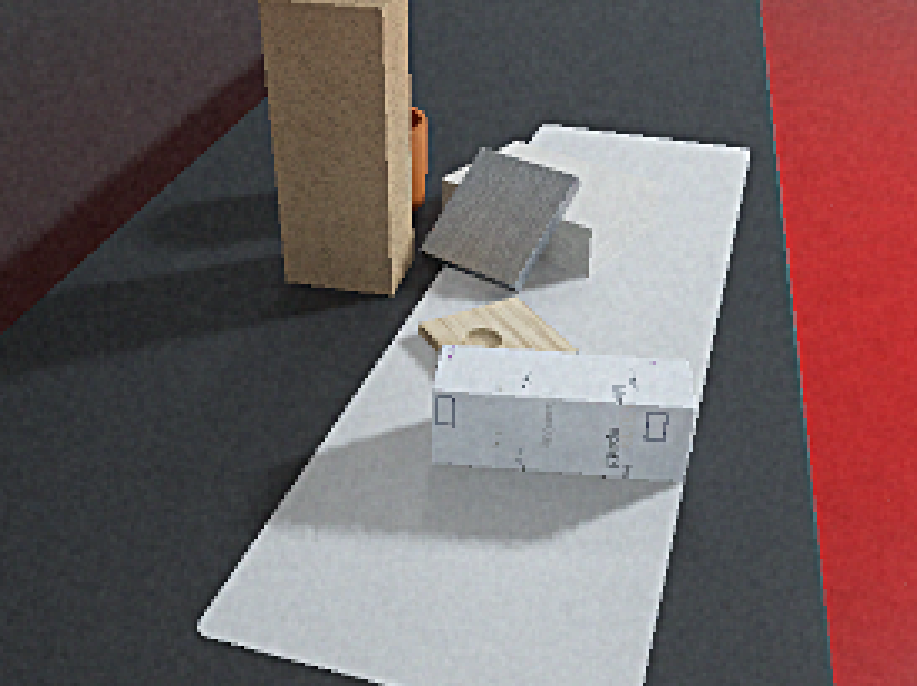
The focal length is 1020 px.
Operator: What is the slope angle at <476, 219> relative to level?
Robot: 37°
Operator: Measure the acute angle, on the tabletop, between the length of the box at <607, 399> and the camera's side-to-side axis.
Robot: 6°
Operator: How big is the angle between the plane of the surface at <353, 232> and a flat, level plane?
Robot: 90°
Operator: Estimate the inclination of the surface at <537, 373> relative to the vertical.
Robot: 90°
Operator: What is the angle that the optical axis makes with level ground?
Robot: 33°
